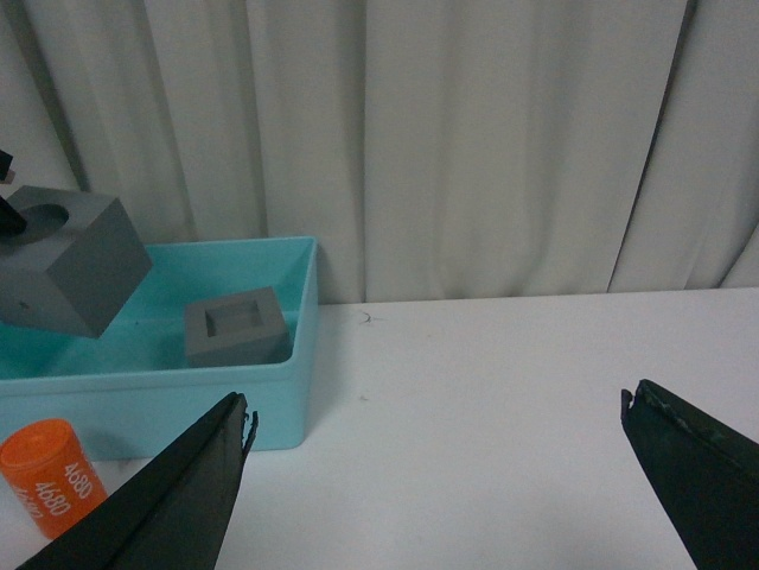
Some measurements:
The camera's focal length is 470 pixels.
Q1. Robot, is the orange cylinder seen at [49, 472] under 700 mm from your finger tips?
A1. Yes.

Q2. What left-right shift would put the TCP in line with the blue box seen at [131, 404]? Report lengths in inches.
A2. That's 8.1 in left.

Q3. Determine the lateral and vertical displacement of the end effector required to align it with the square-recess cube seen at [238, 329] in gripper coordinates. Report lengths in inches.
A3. You'd move 5.6 in left and 7.3 in down.

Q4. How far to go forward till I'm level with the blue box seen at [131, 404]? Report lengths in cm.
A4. Looks like 19.8 cm.

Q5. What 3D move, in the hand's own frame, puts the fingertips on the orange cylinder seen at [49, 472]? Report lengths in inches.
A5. It's 9.1 in left, 7.6 in down and 5.3 in forward in the gripper's frame.

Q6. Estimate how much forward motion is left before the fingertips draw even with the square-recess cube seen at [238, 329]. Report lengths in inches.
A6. Approximately 11.4 in.

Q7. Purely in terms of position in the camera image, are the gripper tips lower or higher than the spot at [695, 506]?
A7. In the camera image, the gripper tips appear higher than the spot at [695, 506].

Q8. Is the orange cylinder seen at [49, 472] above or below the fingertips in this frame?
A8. In the frame, the orange cylinder seen at [49, 472] is below the fingertips.

